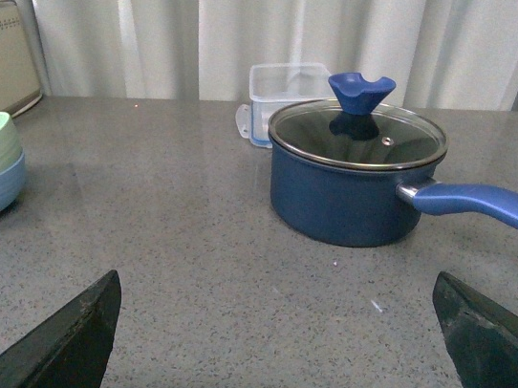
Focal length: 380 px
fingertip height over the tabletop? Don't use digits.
fifteen centimetres
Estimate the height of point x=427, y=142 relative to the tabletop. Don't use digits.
nine centimetres
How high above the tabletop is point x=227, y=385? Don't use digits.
zero centimetres
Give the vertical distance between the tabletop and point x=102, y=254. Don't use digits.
zero centimetres
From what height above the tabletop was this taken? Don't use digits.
twenty-two centimetres
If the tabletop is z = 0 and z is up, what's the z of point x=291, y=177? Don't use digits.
six centimetres
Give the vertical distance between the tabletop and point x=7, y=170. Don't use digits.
five centimetres
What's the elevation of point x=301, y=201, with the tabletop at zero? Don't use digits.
four centimetres
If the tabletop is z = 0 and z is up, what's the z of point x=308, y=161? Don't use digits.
nine centimetres
